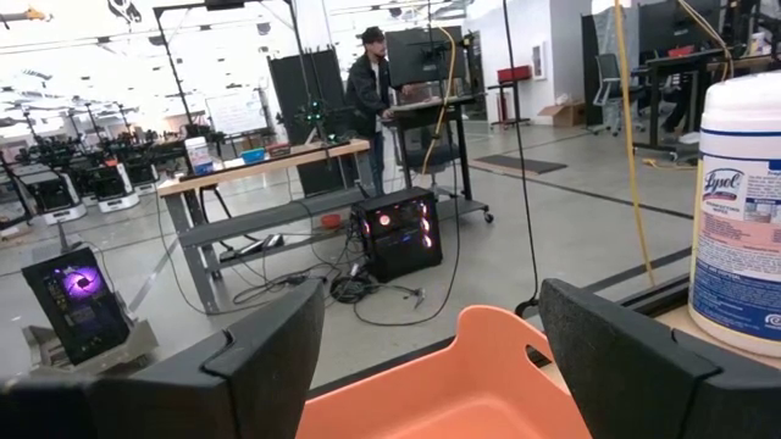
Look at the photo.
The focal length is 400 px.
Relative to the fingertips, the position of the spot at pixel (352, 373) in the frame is lower.
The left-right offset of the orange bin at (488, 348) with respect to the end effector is 2.5 inches right.
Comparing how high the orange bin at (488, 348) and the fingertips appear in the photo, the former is lower.
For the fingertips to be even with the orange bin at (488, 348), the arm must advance 6.2 inches.
